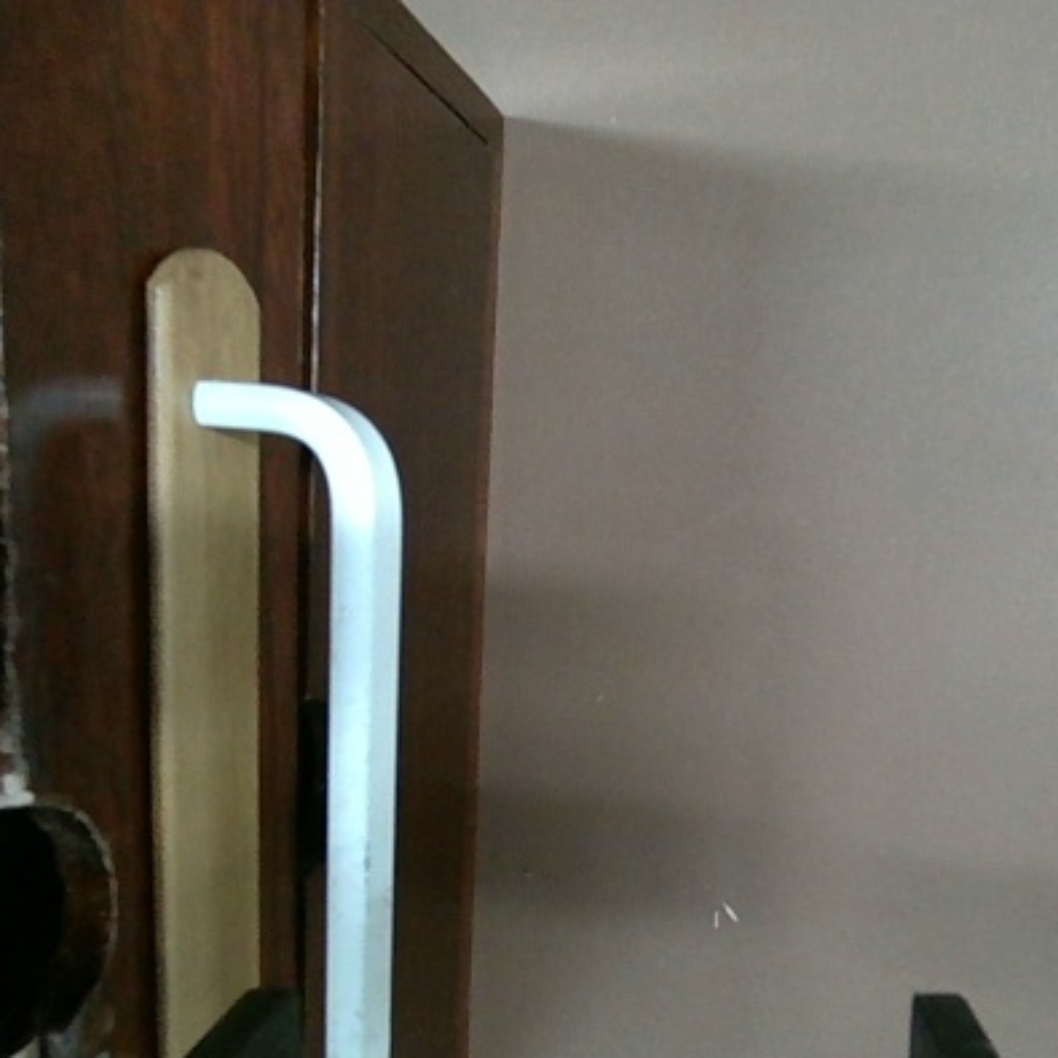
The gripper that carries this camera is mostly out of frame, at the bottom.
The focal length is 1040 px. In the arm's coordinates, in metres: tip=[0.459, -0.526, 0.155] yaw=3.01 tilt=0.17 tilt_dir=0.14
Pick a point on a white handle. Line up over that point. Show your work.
White handle: pixel (354, 1029)
Where the gripper would land: (722, 783)
Offset right in the image ≈ -0.047 m
Offset up in the image ≈ -0.005 m
Image right, in the arm's axes = (cos(yaw), sin(yaw)) = (cos(3.01), sin(3.01)) = (-0.991, 0.131)
Image up, in the arm's axes = (-sin(yaw), cos(yaw)) = (-0.131, -0.991)
Move = offset right · image right + offset up · image up = -0.047 · (-0.991, 0.131) + (-0.005) · (-0.131, -0.991) = (0.047, -0.001) m
Target = tip + move = (0.459, -0.526) + (0.047, -0.001) = (0.506, -0.527) m
Distance to move = √(0.047² + (-0.001)²) = 0.047 m
Lined up to begin with (within 0.02 m)? 0.047 ≥ 0.02, so no
